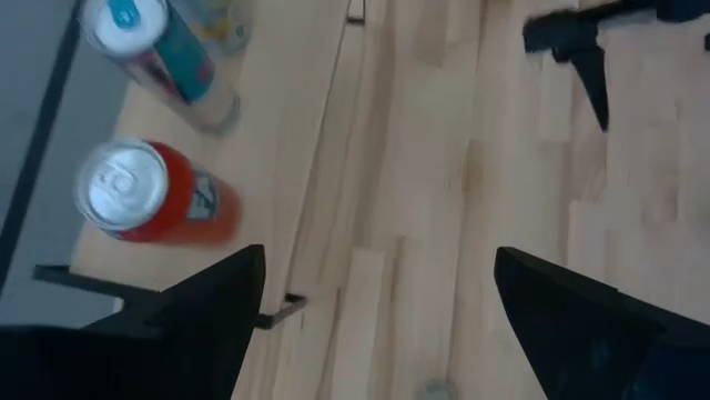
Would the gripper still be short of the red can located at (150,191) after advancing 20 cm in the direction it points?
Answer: No
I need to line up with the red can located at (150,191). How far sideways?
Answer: 13.0 cm left
